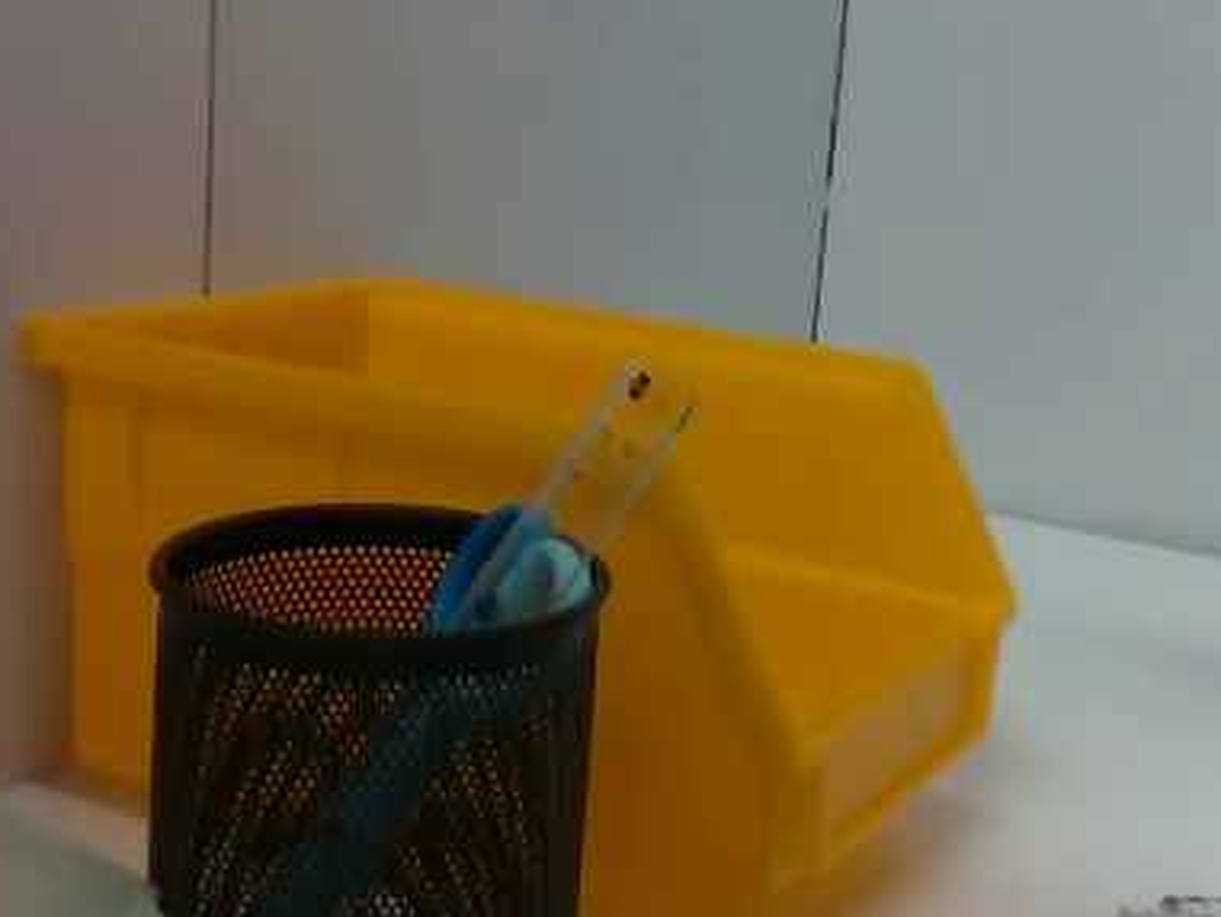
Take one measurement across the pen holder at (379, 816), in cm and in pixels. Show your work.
Actual size ≈ 7.5 cm
Edge pixels: (152, 825), (582, 835)
Apparent size = √((582 − 152)² + (835 − 825)²) = 430 px
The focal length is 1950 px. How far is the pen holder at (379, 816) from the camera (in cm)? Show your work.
Depth = focal length × actual size / apparent size = 1950 × 7.5 / 430 = 34.0 cm
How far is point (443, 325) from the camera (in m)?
0.577
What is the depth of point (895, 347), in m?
0.877
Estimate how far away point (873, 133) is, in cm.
86.7
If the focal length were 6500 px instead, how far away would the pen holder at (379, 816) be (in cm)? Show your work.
Depth = focal length × actual size / apparent size = 6500 × 7.5 / 430 = 113.4 cm
